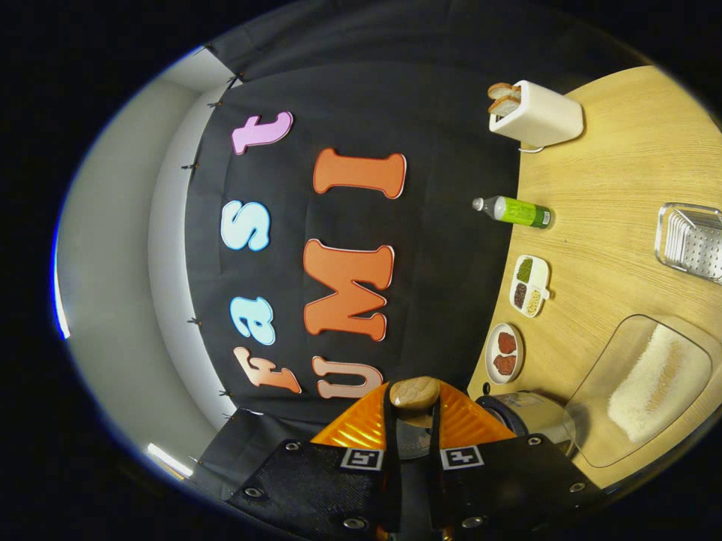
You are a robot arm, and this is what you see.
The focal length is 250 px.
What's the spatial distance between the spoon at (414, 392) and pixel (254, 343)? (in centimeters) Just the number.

103.7

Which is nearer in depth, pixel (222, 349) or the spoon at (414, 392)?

spoon at (414, 392)

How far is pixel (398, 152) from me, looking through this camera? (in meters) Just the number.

0.652

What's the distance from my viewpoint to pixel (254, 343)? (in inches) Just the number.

37.7

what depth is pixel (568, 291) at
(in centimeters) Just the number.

37.4

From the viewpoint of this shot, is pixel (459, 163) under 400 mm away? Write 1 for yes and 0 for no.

0

